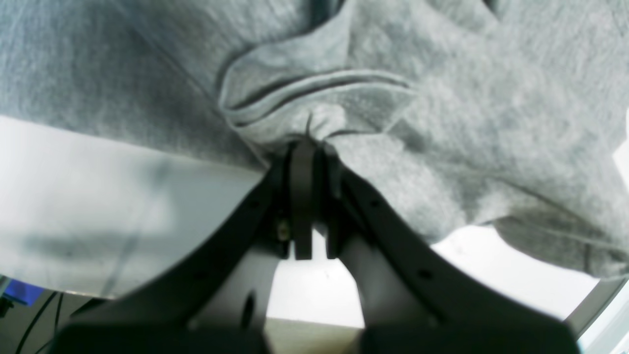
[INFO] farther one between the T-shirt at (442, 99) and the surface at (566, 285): surface at (566, 285)
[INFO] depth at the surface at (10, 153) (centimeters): 10.6
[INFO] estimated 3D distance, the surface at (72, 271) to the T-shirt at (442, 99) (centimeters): 19.9
